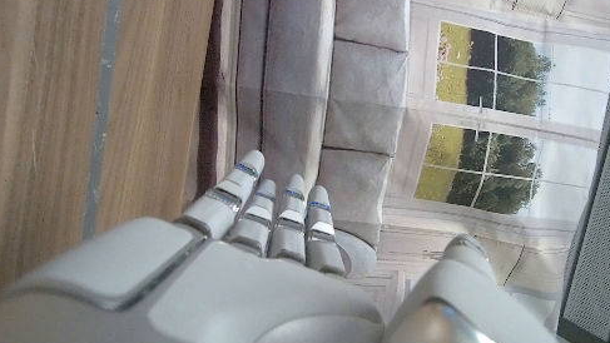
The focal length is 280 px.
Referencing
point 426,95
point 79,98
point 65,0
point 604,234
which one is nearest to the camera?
point 65,0

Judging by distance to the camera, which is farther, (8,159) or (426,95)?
(426,95)

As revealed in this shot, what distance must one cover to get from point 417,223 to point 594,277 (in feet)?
3.83

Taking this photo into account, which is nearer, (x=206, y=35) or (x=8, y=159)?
(x=8, y=159)

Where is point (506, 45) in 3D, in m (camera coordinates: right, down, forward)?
(0.429, -0.246, 0.561)

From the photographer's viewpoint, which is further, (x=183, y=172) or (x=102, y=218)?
(x=183, y=172)

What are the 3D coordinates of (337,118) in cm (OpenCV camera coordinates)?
(6.8, -9.5, 55.5)

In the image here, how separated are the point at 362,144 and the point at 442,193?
205mm

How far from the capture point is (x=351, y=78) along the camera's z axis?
541 millimetres

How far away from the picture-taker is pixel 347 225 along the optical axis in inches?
23.19

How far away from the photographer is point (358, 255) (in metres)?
0.58

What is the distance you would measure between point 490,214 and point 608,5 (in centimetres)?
49.2

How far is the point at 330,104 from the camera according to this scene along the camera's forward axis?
1.799ft

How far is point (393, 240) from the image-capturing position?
0.60 metres

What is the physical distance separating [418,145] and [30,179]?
54.3 centimetres

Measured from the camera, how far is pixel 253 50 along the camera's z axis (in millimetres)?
555

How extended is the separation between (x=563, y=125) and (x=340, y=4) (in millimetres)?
531

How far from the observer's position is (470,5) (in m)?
0.56

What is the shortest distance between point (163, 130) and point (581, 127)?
82.1 cm

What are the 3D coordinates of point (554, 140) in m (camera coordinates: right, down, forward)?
(0.546, -0.063, 0.551)

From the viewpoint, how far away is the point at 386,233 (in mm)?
595

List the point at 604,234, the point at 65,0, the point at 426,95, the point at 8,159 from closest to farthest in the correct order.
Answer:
the point at 8,159
the point at 65,0
the point at 426,95
the point at 604,234

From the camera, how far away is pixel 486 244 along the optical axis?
1.938 ft
